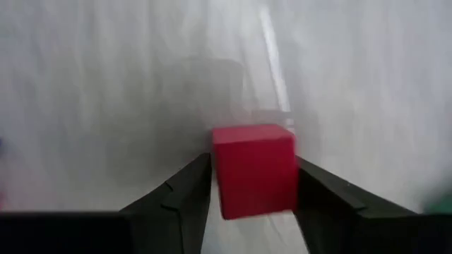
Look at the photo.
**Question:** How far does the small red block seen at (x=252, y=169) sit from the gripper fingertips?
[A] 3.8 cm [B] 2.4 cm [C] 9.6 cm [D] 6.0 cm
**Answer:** B

